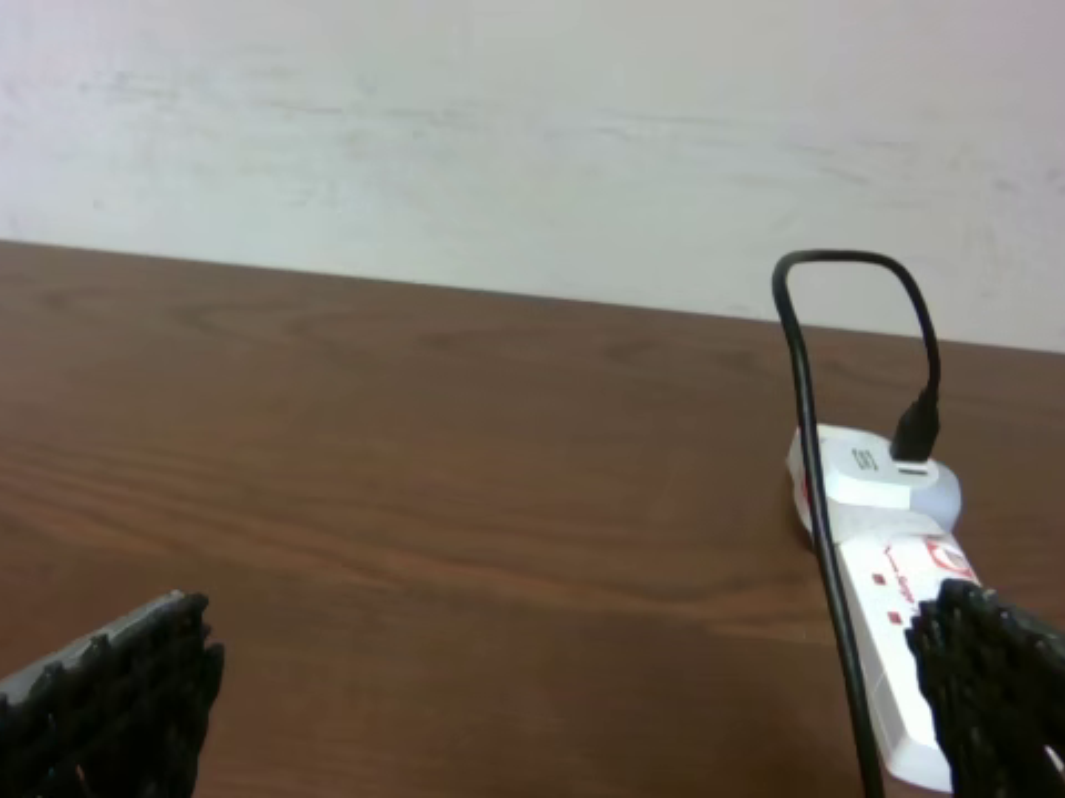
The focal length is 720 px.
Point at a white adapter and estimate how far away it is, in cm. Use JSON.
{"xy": [893, 499], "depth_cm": 31.8}
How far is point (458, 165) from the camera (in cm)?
57.3
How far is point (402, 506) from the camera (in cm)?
36.8
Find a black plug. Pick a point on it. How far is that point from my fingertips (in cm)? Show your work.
Where the fingertips would meet: pixel (546, 660), depth: about 9.5 cm
Black plug: pixel (917, 431), depth: about 33.0 cm
Forward = object depth - fingertip depth = 33.0 - 9.5 = 23.5 cm
Right of the fingertips: about 17.0 cm
Down from the fingertips: about -1.9 cm
Distance = sqrt(forward^2 + right^2 + down^2) = sqrt(23.5^2 + 17.0^2 + (-1.9)^2) = 29.1 cm
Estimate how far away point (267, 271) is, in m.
0.632
